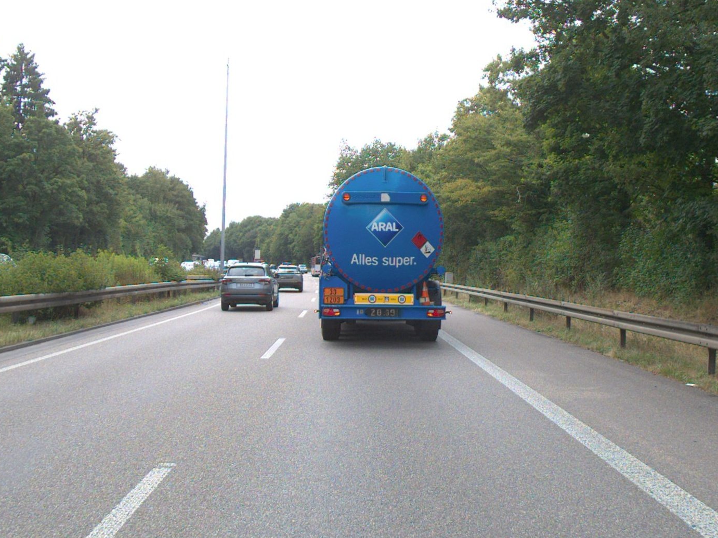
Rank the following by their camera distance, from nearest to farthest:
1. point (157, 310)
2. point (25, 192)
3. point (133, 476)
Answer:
point (133, 476)
point (157, 310)
point (25, 192)

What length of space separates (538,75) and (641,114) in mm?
3436

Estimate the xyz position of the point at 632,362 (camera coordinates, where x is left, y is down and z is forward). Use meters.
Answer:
(-4.58, 1.50, 13.96)

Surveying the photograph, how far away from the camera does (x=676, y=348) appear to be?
15244 mm

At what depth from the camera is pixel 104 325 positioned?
20710 mm

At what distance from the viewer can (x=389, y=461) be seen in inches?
266

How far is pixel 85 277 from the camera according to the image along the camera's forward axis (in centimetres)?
2113

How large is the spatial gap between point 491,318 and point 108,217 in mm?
61431

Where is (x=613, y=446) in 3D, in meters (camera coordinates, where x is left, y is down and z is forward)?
(-2.24, 1.49, 7.34)

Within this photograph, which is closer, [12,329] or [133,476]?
[133,476]

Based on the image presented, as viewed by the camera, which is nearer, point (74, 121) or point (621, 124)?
point (621, 124)

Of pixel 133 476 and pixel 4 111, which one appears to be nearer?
pixel 133 476

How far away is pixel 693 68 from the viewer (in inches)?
760

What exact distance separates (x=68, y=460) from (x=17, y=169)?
62265mm

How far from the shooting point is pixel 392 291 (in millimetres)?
15733

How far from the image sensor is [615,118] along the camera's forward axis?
70.6 feet

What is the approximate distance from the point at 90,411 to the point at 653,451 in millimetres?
5628

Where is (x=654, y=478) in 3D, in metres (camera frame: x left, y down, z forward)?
(-2.18, 1.48, 6.15)

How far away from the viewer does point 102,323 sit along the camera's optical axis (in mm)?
21159

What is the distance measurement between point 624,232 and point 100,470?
25361 millimetres

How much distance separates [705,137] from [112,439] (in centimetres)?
1599

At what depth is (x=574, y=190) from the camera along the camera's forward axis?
3217 centimetres

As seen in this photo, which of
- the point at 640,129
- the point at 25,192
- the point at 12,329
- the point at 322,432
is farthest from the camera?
the point at 25,192
